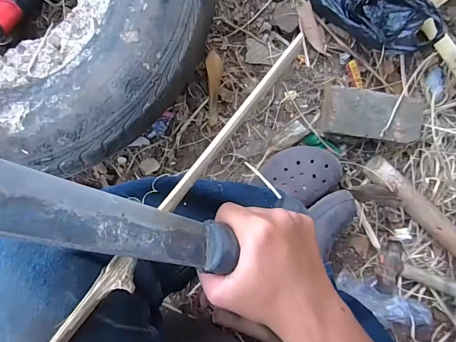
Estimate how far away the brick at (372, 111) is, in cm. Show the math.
Edge pixels: (320, 109), (424, 121)
Actual size ≈ 18.7 cm
Size in pixels = √((424 - 320)² + (121 - 109)²) = 105 px
Focal length ≈ 360 px
Depth = focal length × actual size / size in pixels = 360 × 18.7 / 105 = 64.1 cm
